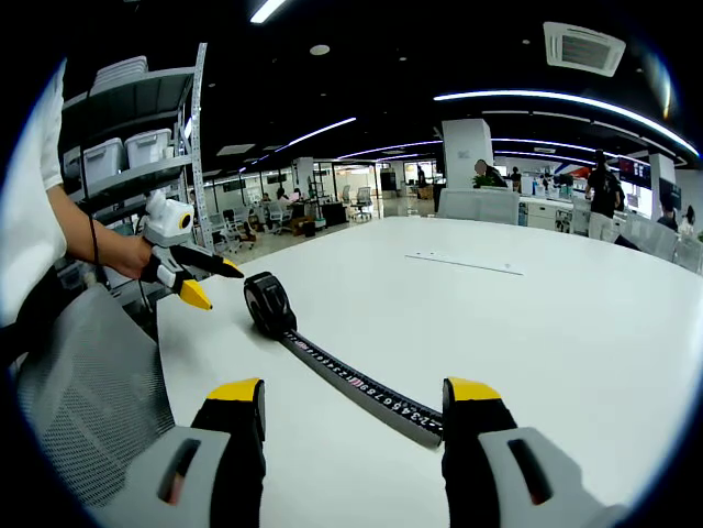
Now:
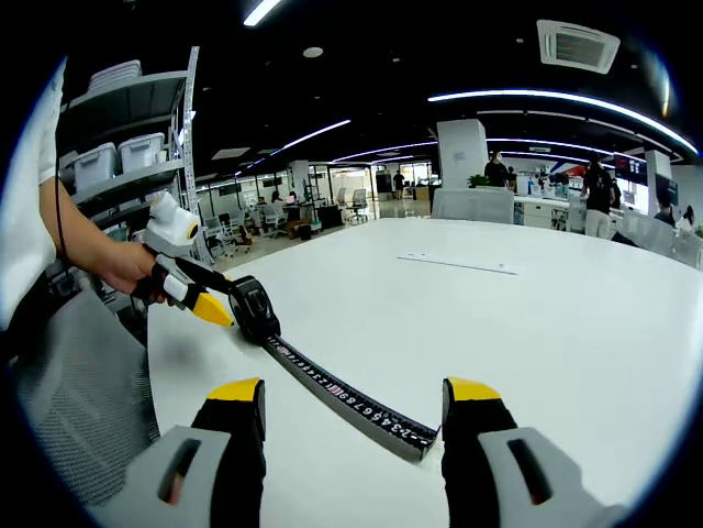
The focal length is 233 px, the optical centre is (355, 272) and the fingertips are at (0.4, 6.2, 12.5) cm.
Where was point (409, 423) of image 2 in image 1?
[427, 411]
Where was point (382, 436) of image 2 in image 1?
[402, 424]
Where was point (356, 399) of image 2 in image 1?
[376, 390]
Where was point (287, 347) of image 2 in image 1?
[304, 341]
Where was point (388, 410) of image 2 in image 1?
[407, 400]
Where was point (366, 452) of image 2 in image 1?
[381, 443]
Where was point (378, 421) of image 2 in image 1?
[398, 410]
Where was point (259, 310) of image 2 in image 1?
[277, 306]
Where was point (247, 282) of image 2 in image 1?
[265, 278]
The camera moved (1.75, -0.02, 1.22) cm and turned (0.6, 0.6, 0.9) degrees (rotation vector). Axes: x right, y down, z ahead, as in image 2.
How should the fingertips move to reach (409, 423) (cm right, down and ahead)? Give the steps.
Same point in image 1: (427, 411)
Lens distortion: too large to triangulate
Depth ≈ 14.7 cm
Right of the camera ≈ 4.1 cm
Down from the camera ≈ 11.5 cm
Offset = (right, down, depth) − fingertips = (4.1, 11.5, 14.7) − (0.4, 6.2, 12.5) = (3.7, 5.3, 2.2) cm
Between the fingers? no
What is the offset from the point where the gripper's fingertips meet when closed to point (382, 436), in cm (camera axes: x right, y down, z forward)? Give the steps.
Same point in image 1: (402, 424)
Lens distortion: too large to triangulate
Depth ≈ 14.5 cm
Right of the camera ≈ 2.1 cm
Down from the camera ≈ 12.5 cm
Offset = (right, down, depth) − fingertips = (2.1, 12.5, 14.5) − (0.4, 6.2, 12.5) = (1.7, 6.3, 2.0) cm
Between the fingers? no
